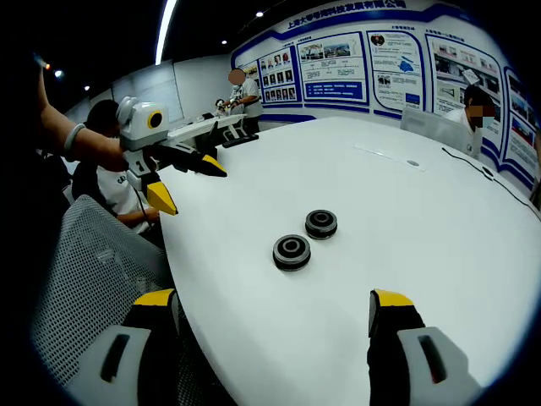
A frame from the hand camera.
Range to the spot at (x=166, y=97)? 289.6 cm, roughly.
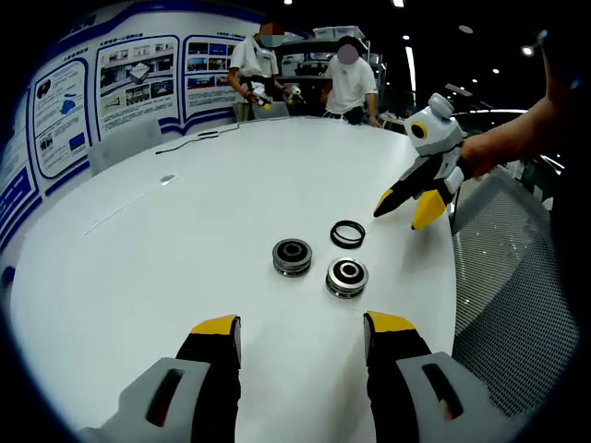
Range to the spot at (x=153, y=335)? 12.4 cm, roughly.
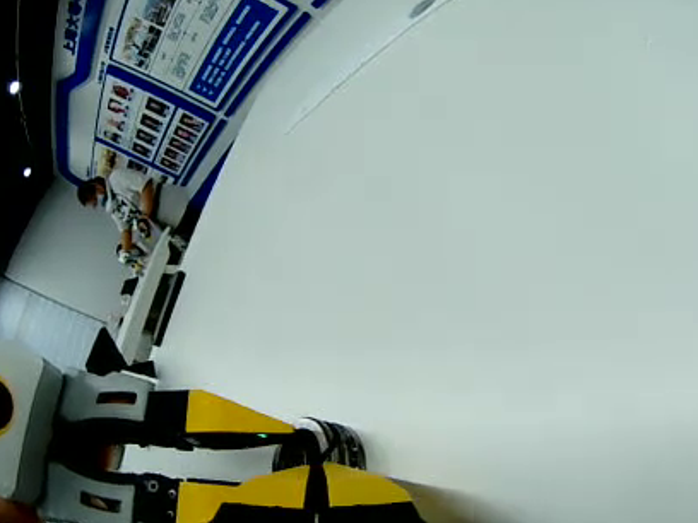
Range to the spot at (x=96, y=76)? 212.6 cm, roughly.
